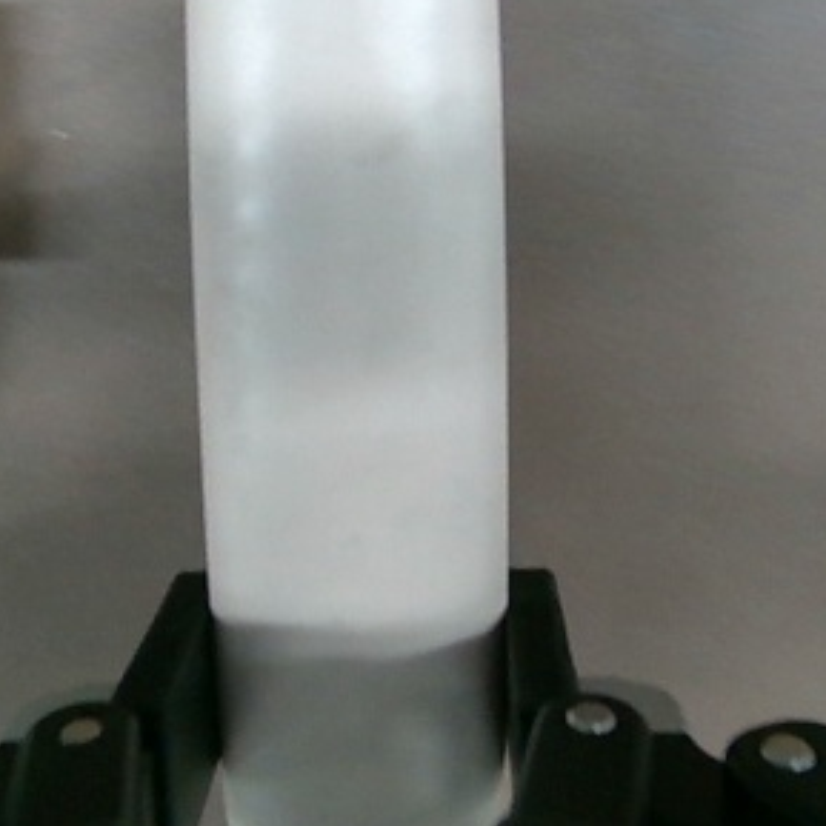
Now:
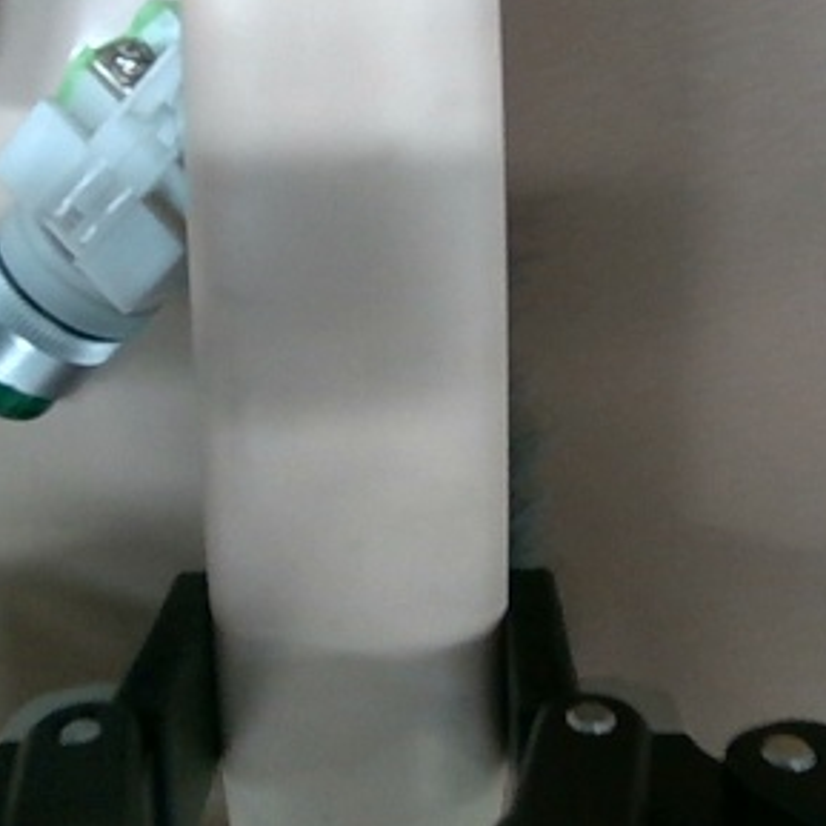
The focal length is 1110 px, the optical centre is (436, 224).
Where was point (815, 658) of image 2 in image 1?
out of view
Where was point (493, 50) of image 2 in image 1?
moved
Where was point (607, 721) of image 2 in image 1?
on the gripper
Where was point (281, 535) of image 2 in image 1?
moved
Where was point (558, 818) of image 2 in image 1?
on the gripper
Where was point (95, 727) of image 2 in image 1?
on the gripper
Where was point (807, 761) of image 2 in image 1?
on the gripper
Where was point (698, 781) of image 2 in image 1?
on the gripper
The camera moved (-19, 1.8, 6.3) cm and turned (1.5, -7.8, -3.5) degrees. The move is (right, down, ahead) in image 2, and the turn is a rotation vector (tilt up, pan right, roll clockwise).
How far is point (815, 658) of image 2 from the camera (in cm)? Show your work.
In image 1: out of view, so can't triangulate
Estimated depth ~ 17.6 cm
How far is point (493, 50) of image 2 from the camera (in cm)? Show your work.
In image 1: it moved, so can't triangulate
Estimated depth ~ 13.4 cm
